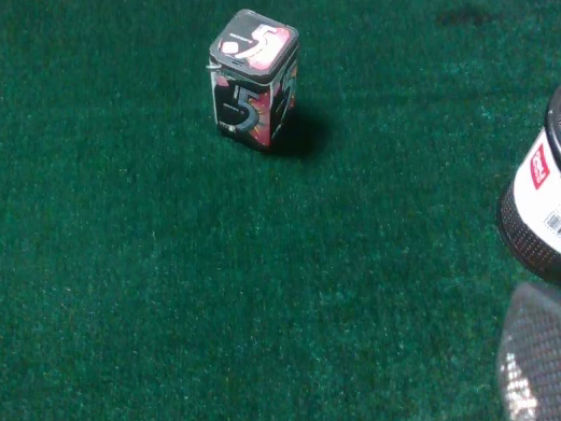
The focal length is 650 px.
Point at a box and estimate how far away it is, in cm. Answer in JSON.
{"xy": [253, 55], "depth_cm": 37.6}
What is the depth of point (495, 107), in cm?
44.3
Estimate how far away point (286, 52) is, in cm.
37.8
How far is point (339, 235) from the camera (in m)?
0.40
